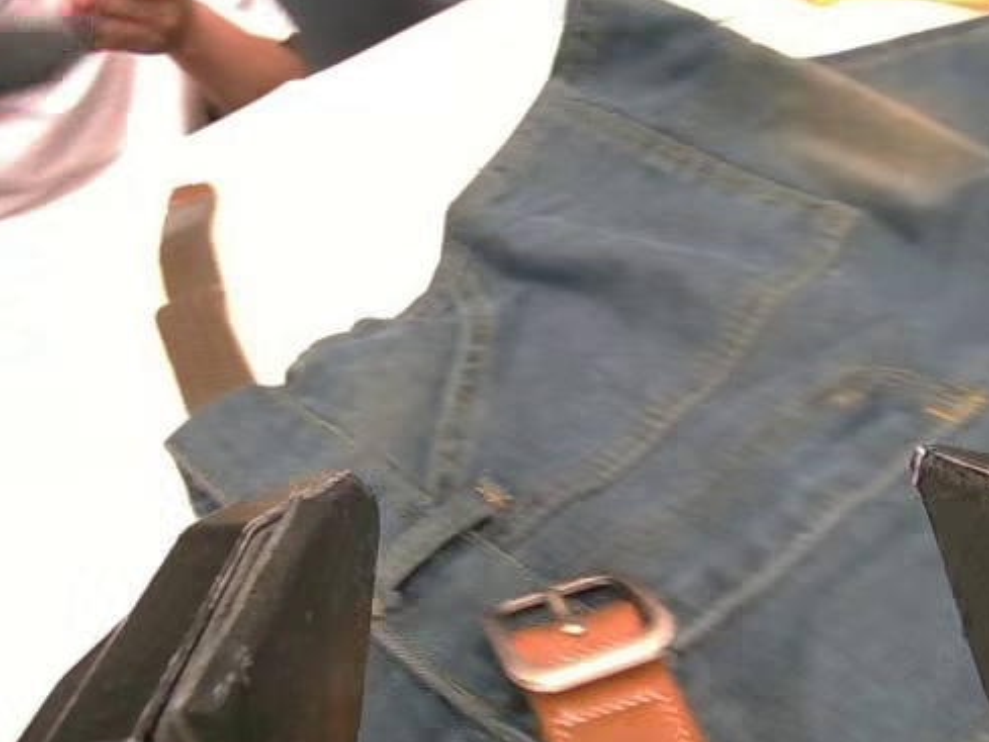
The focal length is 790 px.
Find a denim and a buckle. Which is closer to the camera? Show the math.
Denim: pixel (739, 271), depth ≈ 30.8 cm
Buckle: pixel (587, 666), depth ≈ 18.7 cm
Comparison: 18.7 < 30.8
Closer to the camera: buckle
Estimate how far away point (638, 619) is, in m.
0.200
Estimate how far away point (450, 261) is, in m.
0.360
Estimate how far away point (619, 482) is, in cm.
25.1
